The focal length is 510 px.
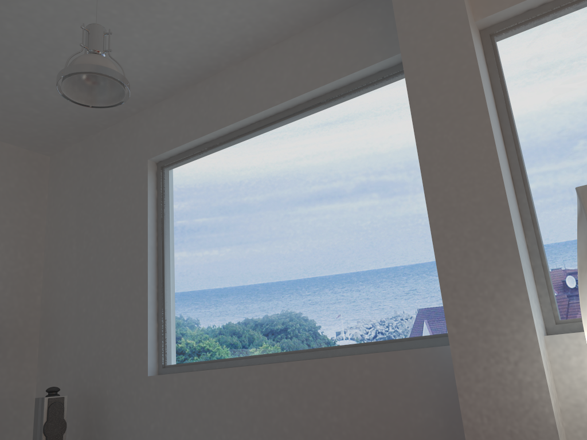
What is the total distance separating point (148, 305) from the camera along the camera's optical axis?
4.05 metres

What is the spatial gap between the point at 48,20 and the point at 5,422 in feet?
10.9

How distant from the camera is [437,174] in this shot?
8.87 ft

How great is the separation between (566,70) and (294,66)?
1758 mm

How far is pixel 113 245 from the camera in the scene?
14.5 ft

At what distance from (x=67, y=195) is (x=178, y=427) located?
8.53ft

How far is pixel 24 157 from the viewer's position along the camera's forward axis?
16.6 ft

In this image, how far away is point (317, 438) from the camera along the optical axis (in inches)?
118

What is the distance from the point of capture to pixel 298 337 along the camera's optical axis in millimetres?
3360

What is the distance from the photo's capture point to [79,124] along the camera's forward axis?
186 inches

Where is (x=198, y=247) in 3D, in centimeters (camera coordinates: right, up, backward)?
(-75, -22, -403)

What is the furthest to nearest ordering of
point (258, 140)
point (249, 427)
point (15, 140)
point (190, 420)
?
1. point (15, 140)
2. point (258, 140)
3. point (190, 420)
4. point (249, 427)

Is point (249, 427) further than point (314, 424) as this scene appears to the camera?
Yes

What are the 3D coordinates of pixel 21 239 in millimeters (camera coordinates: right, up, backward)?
(-2599, -189, -4857)

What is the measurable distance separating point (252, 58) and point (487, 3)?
1748 mm

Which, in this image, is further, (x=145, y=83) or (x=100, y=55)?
(x=145, y=83)

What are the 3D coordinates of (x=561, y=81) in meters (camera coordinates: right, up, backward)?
(1.46, 0.76, -2.76)

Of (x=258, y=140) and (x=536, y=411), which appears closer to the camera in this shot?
(x=536, y=411)

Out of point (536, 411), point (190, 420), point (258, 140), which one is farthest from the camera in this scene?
point (258, 140)

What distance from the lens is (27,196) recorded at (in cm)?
500

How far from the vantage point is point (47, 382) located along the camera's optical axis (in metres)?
4.57

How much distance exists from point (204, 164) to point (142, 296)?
118cm

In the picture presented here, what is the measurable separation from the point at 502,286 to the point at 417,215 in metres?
0.78
